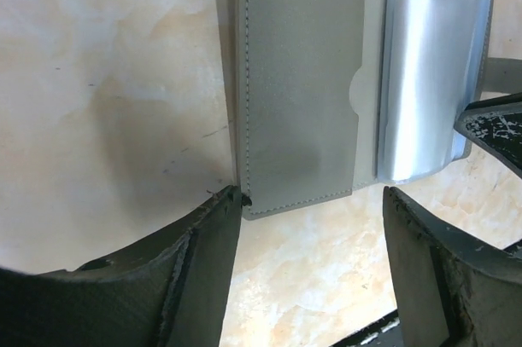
1. In a straight line, how far is the grey card holder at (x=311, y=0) from the fingertips? In centimetres, please.
7.9cm from the fingertips.
